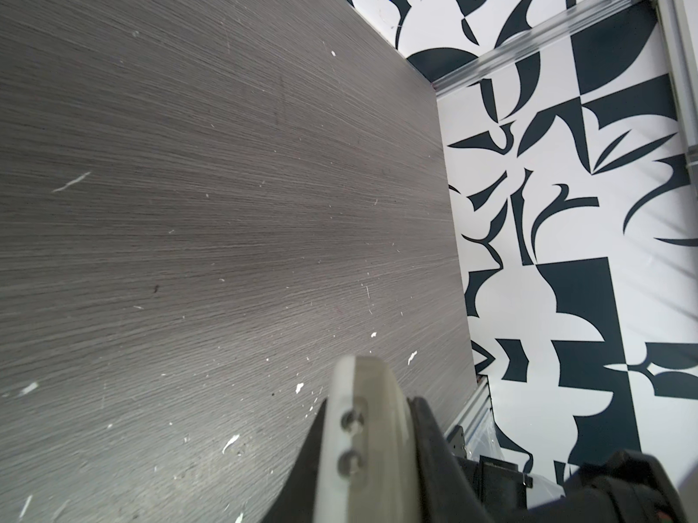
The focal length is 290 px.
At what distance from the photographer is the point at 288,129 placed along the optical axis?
0.342 metres

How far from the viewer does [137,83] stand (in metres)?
0.234

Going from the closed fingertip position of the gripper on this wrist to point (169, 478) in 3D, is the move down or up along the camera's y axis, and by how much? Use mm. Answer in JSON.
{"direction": "down", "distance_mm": 97}

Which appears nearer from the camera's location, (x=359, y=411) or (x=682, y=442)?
(x=359, y=411)

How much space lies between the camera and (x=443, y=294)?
0.610 m

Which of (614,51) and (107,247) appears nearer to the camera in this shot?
(107,247)

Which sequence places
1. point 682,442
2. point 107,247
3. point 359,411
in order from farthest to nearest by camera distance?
point 682,442, point 107,247, point 359,411

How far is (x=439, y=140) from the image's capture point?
0.698 meters

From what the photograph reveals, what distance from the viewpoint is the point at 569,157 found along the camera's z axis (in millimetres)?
595

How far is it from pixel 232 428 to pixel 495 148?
2.438ft

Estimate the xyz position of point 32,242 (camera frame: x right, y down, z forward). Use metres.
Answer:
(-0.185, -0.011, 0.187)

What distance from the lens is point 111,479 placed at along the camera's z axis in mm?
204

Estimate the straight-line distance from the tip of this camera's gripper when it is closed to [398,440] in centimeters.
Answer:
3.6

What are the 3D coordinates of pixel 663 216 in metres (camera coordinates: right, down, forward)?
(0.597, -0.080, 0.505)

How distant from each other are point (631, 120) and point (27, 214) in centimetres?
85.3

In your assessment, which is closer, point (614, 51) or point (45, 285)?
point (45, 285)

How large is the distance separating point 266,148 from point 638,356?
0.759 metres

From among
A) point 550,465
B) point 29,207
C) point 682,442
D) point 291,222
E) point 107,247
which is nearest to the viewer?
point 29,207

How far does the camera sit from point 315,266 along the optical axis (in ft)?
1.151

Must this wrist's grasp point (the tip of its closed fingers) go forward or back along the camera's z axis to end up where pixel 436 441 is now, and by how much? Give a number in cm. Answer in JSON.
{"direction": "back", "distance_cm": 2.0}

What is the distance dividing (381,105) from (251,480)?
1.696 ft

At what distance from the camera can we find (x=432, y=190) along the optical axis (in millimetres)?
629

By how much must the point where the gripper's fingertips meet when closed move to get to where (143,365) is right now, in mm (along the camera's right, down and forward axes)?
(-150, 20, 125)

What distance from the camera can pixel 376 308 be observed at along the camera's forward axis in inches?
16.96

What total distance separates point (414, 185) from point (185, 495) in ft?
1.699

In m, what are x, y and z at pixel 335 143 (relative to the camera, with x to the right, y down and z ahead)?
(-0.016, -0.154, 0.403)

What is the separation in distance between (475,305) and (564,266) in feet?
0.719
